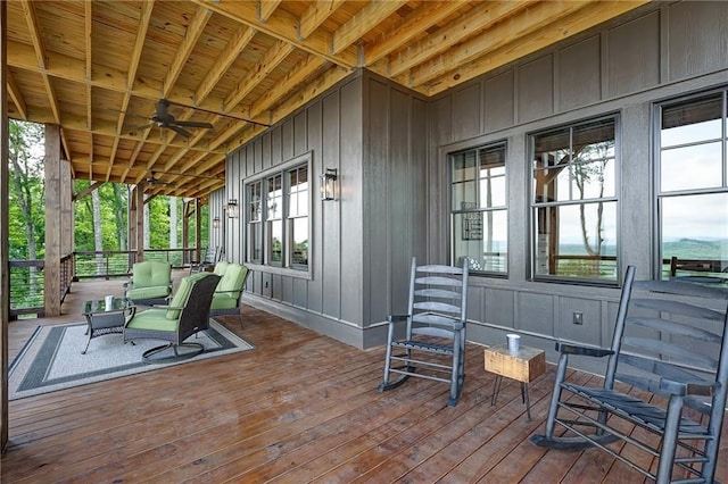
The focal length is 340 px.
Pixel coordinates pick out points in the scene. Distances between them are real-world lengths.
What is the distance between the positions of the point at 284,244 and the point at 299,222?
24.9 inches

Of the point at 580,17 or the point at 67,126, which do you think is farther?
the point at 67,126

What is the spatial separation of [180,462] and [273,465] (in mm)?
546

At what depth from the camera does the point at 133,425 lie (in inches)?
93.1

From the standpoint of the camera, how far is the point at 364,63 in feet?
13.2

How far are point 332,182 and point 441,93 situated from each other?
198cm

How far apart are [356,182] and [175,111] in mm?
4076

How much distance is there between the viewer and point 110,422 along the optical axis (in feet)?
7.91

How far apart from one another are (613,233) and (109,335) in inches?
240

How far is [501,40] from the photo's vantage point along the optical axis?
3484 mm

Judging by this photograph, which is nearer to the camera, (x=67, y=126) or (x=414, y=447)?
(x=414, y=447)

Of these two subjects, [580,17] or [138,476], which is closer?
[138,476]

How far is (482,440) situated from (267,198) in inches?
214

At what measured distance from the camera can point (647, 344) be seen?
2.13 meters

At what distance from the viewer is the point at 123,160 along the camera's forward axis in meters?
9.16

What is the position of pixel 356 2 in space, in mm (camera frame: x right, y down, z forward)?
(-71, -2311, 3277)

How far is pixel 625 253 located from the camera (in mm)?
3182

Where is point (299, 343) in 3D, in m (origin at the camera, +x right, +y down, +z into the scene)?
(-0.81, 1.28, 4.27)

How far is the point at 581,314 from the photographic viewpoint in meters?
3.42

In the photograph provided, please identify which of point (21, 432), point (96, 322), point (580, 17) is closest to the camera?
point (21, 432)

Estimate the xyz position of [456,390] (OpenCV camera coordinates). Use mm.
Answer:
(738, 1182, 2703)

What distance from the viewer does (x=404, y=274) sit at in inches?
178

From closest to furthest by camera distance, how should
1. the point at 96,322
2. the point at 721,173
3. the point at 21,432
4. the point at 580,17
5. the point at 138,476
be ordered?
1. the point at 138,476
2. the point at 21,432
3. the point at 721,173
4. the point at 580,17
5. the point at 96,322
